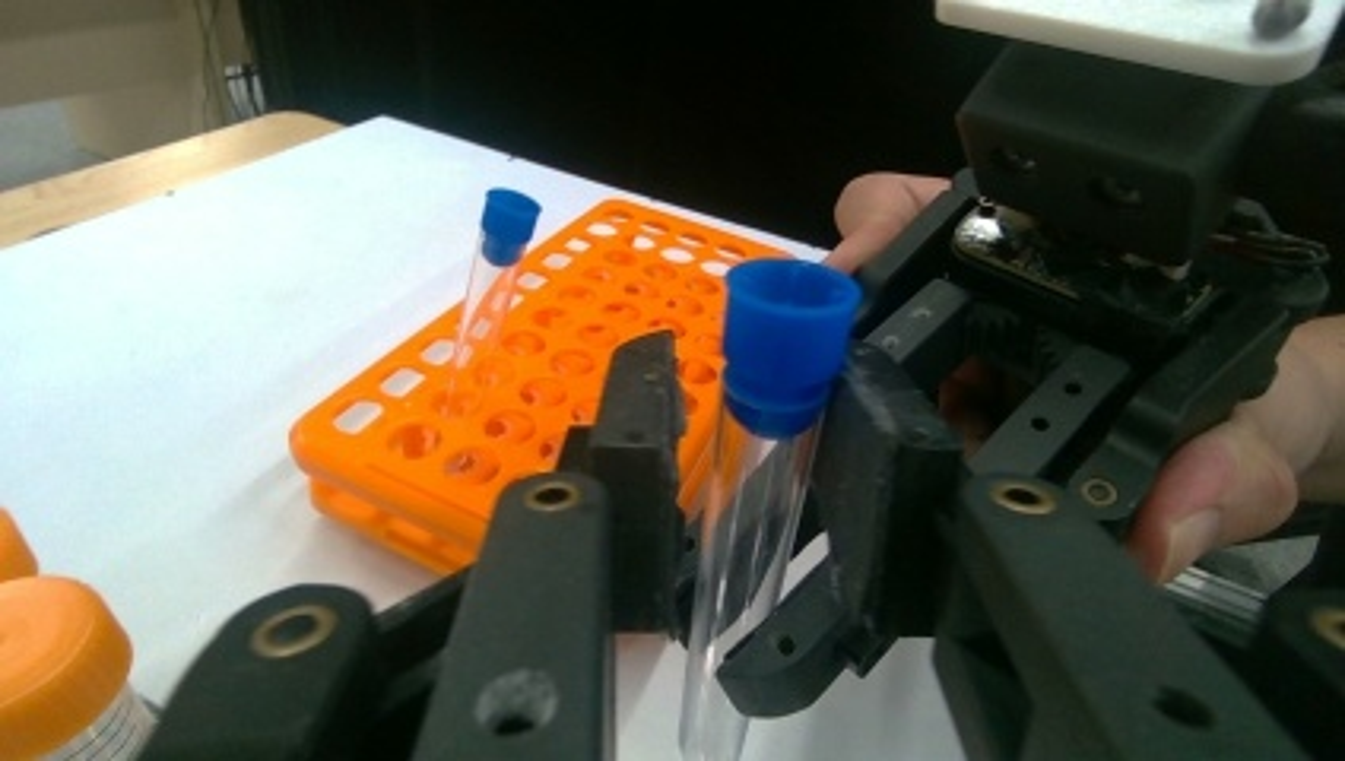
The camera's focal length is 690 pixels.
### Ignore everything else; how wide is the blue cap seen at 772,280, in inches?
0.6 inches.

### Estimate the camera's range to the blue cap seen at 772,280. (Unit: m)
0.088 meters.

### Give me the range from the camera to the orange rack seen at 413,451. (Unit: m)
0.232 meters.

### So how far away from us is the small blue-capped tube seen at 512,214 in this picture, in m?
0.200 meters.

